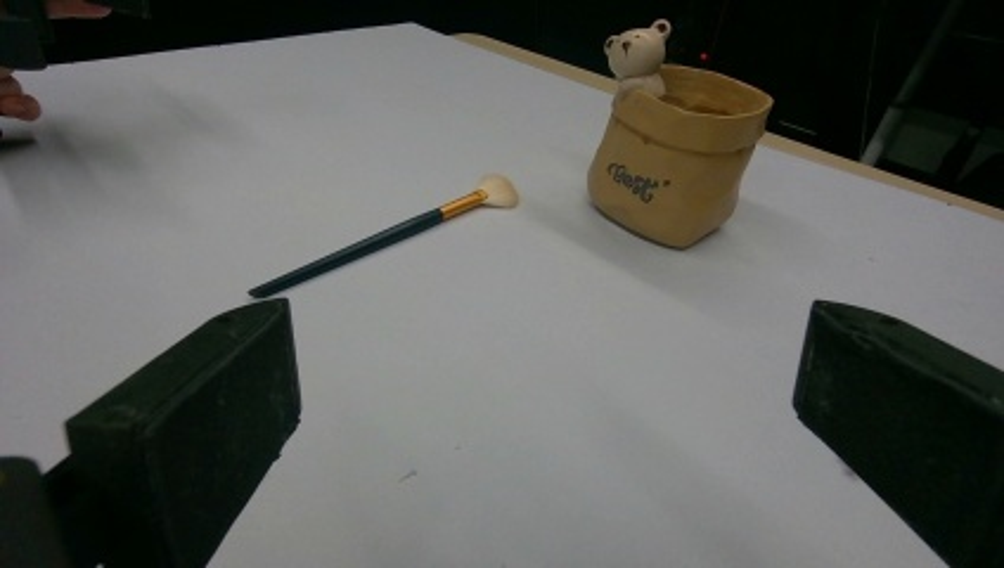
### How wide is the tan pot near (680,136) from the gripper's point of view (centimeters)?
7.3 centimeters

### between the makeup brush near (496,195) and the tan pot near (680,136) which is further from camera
The makeup brush

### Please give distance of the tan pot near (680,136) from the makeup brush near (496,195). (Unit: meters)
0.111 meters

